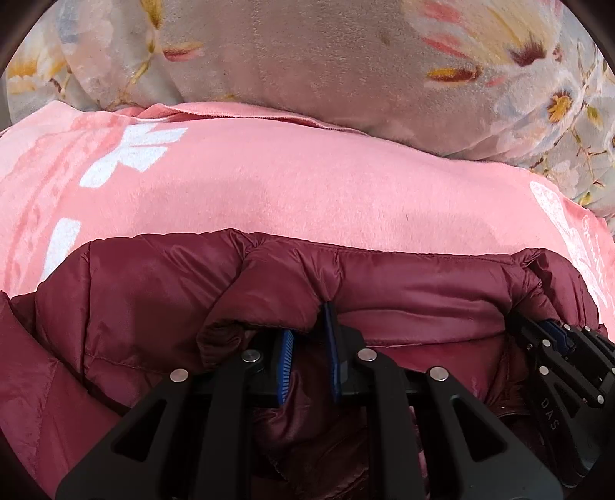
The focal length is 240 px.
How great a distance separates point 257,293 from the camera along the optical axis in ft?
0.304

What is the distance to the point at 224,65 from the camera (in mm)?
167

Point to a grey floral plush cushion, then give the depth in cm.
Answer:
(326, 57), 15.5 cm

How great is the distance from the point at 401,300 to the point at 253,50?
0.745ft

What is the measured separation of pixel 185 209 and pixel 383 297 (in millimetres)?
125

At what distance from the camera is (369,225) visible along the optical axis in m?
0.142

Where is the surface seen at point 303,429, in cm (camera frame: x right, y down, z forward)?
(-0.2, 7.6, 7.8)

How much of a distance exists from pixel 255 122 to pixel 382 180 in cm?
13.4

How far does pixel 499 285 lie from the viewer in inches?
4.35

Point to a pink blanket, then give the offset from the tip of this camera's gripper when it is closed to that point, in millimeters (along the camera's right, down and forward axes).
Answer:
[292, 180], offset (-10, -82, 28)

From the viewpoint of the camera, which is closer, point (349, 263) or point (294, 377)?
point (294, 377)

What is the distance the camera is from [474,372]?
9.2cm

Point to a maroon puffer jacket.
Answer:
[160, 292]

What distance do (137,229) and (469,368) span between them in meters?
0.211

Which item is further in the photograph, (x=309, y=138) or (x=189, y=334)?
(x=309, y=138)

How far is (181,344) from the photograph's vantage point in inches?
3.27

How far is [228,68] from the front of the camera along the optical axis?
0.171 meters

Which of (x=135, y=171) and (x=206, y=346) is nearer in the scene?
(x=206, y=346)

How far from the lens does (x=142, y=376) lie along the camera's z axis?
0.231 ft

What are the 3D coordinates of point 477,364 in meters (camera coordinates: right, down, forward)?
(0.095, 0.065, 0.095)
